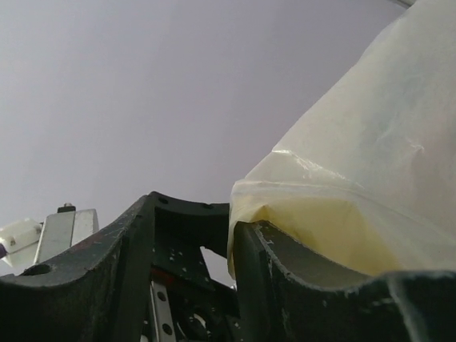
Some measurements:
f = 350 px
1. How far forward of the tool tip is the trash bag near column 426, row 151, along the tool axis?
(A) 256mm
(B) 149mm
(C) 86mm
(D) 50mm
D
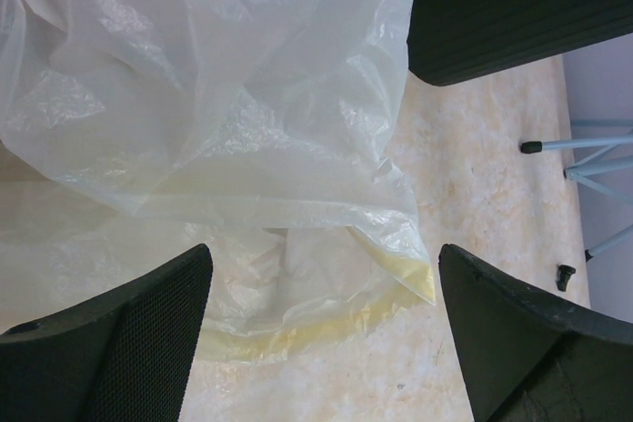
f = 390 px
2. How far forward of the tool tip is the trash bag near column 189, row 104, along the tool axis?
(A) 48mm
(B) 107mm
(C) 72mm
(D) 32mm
A
